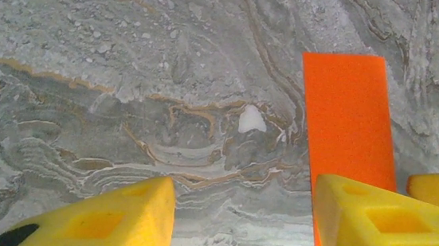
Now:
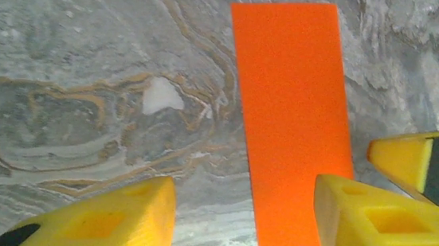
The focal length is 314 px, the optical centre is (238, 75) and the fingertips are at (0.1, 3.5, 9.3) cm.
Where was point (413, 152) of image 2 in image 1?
out of view
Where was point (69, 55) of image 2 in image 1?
[196, 83]
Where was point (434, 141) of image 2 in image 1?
out of view
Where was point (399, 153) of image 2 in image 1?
[436, 186]
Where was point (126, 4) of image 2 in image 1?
[233, 49]
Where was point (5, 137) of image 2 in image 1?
[154, 136]
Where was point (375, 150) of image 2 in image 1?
[414, 182]
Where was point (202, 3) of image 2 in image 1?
[283, 51]
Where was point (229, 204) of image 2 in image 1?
[295, 216]
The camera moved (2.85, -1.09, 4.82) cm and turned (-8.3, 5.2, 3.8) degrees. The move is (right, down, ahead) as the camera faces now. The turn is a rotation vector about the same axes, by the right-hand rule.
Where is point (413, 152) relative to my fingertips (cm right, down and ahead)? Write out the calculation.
In image 1: out of view, so can't triangulate
Depth ≈ 20.1 cm
Right of the camera = (x - centre x) × depth / focal length = (413 - 238) × 20.1 / 314 = 11.2 cm
Down from the camera = (y - centre y) × depth / focal length = (152 - 75) × 20.1 / 314 = 4.9 cm
Offset = (right, down, depth) - fingertips = (11.2, 4.9, 20.1) - (0.1, 3.5, 9.3) = (11.1, 1.4, 10.8) cm
Would closing now pinch that exact spot? no
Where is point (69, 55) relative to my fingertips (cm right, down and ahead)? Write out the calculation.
In image 1: (196, 83)
Lens distortion: small
Corrected for the turn = (196, 83) rotated by (8.3, -5.2, -3.8) degrees = (165, 41)
Parallax in x = 165 - 69 = 96 px
Pixels from centre = 165 - 238 = -73 px
Depth = (focal length × move right - pixels from centre × move ahead) / parallax = (314 × 2.85 - (-73) × 4.82) / 96 = (894.9 - (-351.86)) / 96 = 1246.76 / 96 = 13.0 cm
Right of the camera = (x - centre x) × depth / focal length = (69 - 238) × 13.0 / 314 = -7.0 cm
Down from the camera = (y - centre y) × depth / focal length = (55 - 75) × 13.0 / 314 = -0.8 cm
Offset = (right, down, depth) - fingertips = (-7.0, -0.8, 13.0) - (0.1, 3.5, 9.3) = (-7.1, -4.3, 3.7) cm
Would closing now pinch that exact spot? no
